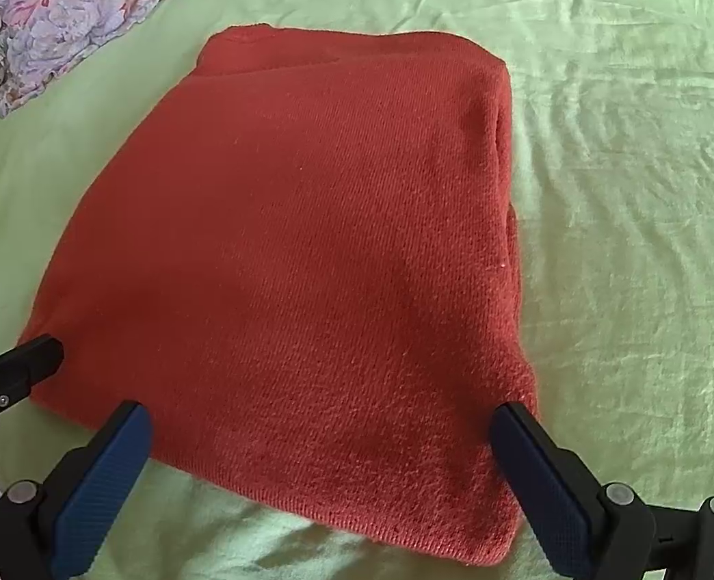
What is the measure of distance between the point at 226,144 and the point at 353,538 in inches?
7.54

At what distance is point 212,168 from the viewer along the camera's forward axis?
194mm

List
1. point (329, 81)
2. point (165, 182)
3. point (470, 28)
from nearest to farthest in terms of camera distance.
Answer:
point (165, 182), point (329, 81), point (470, 28)

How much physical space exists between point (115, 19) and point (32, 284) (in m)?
0.53

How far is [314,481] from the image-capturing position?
122 mm

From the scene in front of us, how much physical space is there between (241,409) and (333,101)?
0.528ft

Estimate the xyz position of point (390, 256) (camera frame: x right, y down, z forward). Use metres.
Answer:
(0.013, -0.013, 0.159)

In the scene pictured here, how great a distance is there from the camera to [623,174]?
205mm

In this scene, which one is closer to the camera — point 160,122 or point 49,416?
point 49,416

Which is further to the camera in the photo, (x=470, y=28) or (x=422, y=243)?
(x=470, y=28)

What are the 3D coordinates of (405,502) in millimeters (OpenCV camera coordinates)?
(16, 63, 114)

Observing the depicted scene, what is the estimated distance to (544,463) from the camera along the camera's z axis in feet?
0.28

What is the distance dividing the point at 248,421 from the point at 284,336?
1.33 inches

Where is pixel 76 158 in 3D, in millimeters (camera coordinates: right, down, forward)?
(-252, -120, 306)

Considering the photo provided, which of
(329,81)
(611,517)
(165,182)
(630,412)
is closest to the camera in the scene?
(611,517)

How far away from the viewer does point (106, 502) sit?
0.248 ft

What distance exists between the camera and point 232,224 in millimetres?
175

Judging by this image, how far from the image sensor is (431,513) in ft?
0.36

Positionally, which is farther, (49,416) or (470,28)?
(470,28)

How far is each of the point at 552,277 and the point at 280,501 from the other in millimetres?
147

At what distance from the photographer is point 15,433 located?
17.1cm

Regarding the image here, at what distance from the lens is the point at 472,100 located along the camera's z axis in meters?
0.20

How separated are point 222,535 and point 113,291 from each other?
11.7 centimetres
